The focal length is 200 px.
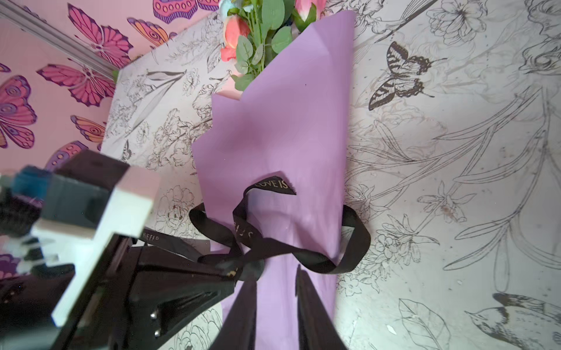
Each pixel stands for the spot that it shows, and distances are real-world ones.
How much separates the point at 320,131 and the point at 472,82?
6.54 inches

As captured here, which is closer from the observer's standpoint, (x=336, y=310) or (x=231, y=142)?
(x=336, y=310)

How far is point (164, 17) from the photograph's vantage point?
52.2 centimetres

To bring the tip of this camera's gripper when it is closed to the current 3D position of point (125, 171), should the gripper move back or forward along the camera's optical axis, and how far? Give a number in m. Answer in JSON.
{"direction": "forward", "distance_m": 0.021}

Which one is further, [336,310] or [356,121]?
[356,121]

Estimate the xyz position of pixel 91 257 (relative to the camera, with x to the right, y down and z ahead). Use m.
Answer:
(-0.102, 0.045, 0.110)

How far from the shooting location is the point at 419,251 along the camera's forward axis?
0.199 m

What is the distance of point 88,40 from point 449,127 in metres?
0.895

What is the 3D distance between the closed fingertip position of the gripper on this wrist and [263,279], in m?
0.169

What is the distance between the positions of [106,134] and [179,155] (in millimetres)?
359

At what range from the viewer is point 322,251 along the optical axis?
21.2cm

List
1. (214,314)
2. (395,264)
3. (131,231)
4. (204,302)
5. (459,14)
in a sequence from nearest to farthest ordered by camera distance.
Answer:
(131,231), (204,302), (395,264), (459,14), (214,314)

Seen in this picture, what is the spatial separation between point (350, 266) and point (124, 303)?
19.0 cm

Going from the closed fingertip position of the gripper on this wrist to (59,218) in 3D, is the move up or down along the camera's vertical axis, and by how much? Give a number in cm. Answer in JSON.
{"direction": "up", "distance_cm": 2.8}

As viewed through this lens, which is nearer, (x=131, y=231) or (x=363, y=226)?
(x=131, y=231)

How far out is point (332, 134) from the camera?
0.746ft

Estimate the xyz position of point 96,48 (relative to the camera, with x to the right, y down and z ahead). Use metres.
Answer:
(-0.556, -0.355, 0.614)

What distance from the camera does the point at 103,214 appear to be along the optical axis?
104 mm

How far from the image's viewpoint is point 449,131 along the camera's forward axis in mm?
210

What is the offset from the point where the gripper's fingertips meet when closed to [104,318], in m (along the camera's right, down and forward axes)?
(-0.099, 0.031, 0.021)

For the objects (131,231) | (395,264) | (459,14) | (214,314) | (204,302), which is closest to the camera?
(131,231)

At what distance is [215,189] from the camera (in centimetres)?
31.8

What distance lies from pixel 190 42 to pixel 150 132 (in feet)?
0.754

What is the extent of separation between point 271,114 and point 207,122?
178 mm

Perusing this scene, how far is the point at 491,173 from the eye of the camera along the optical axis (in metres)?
0.188

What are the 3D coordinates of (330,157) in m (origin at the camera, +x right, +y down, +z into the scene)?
(0.062, -0.013, 0.224)

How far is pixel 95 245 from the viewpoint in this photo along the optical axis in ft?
0.356
